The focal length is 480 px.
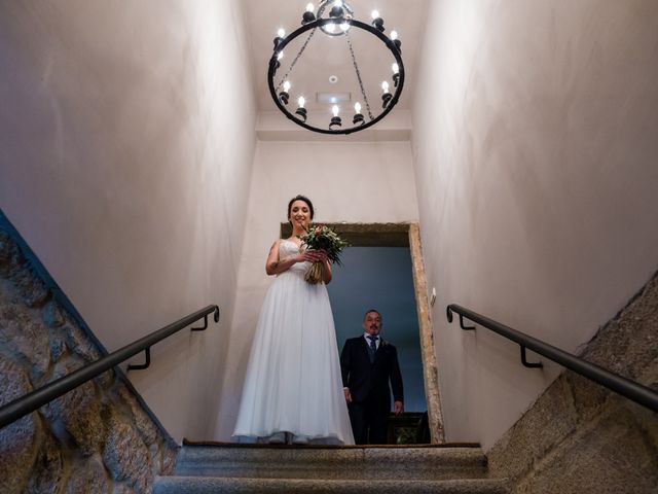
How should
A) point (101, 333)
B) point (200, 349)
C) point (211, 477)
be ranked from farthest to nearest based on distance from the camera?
point (200, 349), point (211, 477), point (101, 333)

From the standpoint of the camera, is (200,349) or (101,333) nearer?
(101,333)

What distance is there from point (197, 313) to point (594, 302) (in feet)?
6.73

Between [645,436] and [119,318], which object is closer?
[645,436]

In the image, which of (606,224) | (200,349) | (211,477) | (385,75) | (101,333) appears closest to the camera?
(606,224)

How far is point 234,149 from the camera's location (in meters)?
4.32

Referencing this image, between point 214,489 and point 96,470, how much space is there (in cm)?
59

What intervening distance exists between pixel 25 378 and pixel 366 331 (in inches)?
156

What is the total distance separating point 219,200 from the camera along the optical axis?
3.68 m

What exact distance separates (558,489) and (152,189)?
205 cm

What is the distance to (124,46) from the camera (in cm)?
202

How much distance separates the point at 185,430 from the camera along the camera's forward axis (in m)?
2.73

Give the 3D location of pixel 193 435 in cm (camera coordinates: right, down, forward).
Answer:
(-82, 114, 292)

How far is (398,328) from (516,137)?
7347 millimetres

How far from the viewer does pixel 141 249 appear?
2.14 m

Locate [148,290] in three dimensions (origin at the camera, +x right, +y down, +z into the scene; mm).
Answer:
(-827, 200, 2205)

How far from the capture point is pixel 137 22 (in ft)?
7.05

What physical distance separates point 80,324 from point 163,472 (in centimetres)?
108

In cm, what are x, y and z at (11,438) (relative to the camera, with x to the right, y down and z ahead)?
(-85, 52, 129)

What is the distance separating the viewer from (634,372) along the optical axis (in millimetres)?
1226

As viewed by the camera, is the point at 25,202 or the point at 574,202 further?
the point at 574,202

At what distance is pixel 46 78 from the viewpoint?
4.76 feet

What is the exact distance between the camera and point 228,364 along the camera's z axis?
409 centimetres
